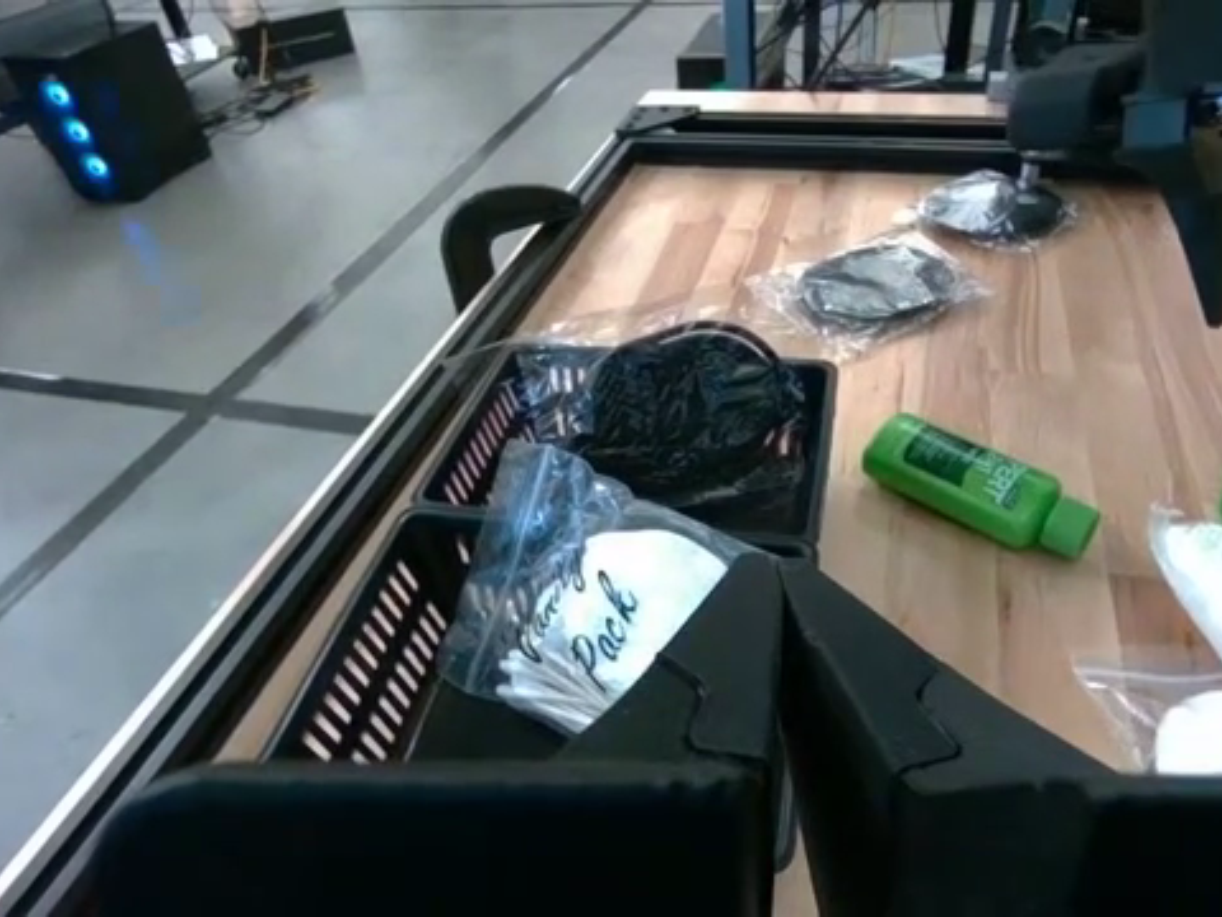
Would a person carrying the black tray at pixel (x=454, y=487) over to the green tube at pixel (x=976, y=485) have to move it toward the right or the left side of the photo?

Right

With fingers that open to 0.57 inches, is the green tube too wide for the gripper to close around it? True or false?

True

